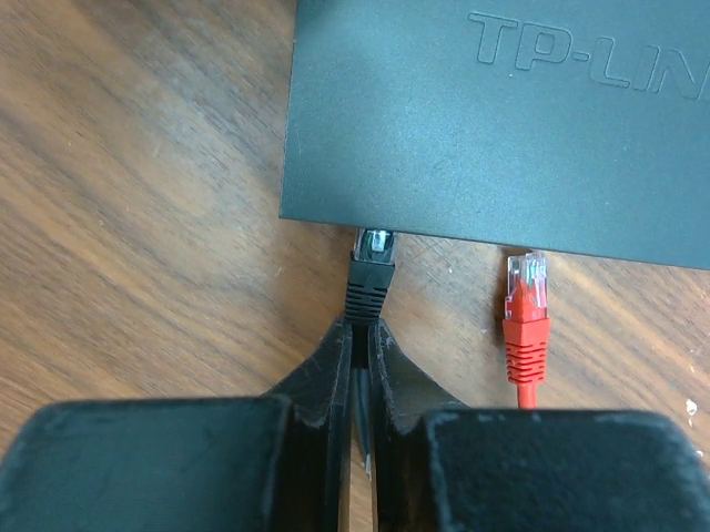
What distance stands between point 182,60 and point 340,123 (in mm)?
55

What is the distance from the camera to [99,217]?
13.4 centimetres

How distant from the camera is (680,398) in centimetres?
17.1

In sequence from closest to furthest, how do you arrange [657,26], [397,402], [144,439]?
[144,439]
[397,402]
[657,26]

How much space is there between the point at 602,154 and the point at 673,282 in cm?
7.4

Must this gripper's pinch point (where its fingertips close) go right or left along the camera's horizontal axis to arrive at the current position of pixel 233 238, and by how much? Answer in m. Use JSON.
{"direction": "left", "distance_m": 0.040}

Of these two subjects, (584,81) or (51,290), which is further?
(51,290)

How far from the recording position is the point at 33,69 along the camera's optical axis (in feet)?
0.40

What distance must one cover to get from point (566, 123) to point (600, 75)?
0.044 ft

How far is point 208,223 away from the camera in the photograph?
137 millimetres

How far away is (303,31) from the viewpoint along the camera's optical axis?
97mm

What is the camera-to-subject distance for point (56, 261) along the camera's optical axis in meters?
0.14

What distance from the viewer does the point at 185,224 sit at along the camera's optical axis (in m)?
0.14

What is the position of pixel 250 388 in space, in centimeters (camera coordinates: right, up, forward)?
(-4.1, -4.2, 15.7)

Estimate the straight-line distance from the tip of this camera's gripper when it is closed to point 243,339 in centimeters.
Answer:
4.1

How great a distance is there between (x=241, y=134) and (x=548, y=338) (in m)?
0.13

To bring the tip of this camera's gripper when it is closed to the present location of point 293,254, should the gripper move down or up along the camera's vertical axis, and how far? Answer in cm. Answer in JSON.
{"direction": "up", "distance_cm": 2.4}

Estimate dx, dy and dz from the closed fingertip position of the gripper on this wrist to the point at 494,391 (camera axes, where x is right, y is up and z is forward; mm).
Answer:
(51, -27, 15)

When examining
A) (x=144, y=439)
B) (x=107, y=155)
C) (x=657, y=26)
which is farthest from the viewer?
(x=107, y=155)

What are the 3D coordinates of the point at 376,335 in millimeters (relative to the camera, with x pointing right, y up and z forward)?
(4, -18, 124)

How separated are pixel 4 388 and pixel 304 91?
5.80 inches

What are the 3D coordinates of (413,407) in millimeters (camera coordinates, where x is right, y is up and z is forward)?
(9, -24, 77)

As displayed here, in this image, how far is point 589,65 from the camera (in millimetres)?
105

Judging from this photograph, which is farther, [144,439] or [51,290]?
[51,290]

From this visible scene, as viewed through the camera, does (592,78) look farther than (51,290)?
No

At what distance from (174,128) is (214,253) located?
0.04 m

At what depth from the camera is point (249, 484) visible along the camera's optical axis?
0.03 m
